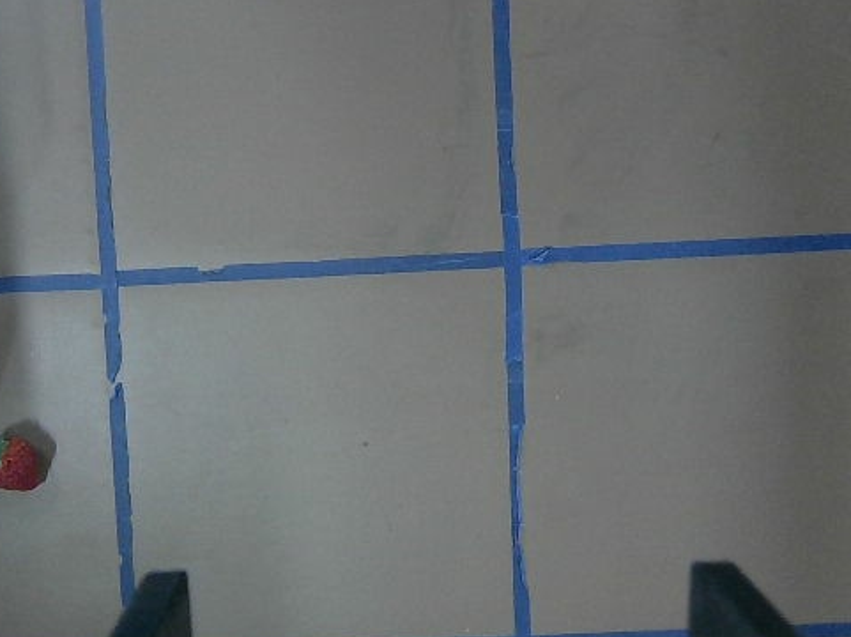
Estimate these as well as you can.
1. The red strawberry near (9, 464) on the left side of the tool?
Yep.
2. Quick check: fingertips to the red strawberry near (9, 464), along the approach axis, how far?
That'd be 30.6 cm.
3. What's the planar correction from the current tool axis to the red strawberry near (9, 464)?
The gripper should go 22.6 cm left and 7.5 cm down.
